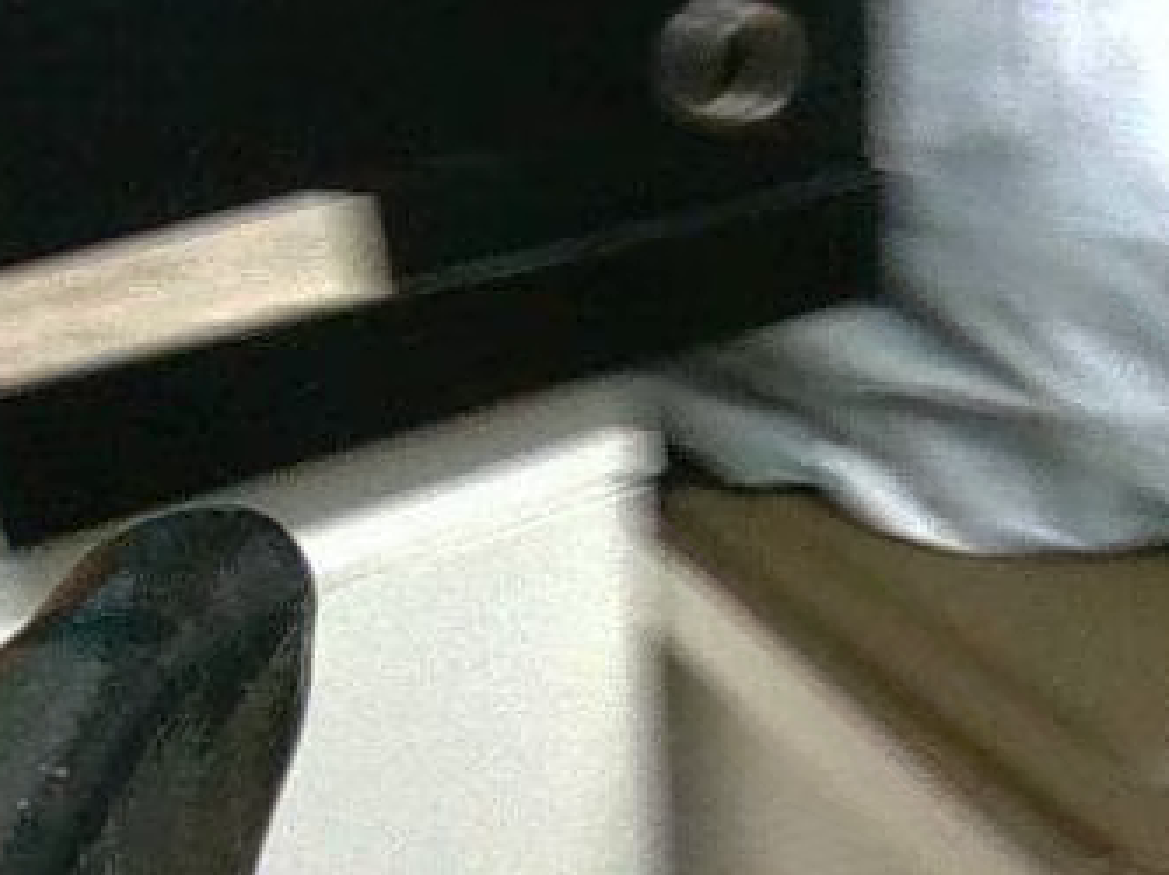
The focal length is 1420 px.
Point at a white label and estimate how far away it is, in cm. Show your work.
Pixel: (222, 274)
Edge pixels: (139, 237), (167, 349)
Apparent size = √((167 - 139)² + (349 - 237)²) = 115 px
Real size ≈ 2.0 cm
Distance = focal length × real size / apparent size = 1420 × 2.0 / 115 = 24.7 cm
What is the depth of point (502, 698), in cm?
35.2
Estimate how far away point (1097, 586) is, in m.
0.364
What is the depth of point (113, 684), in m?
0.070
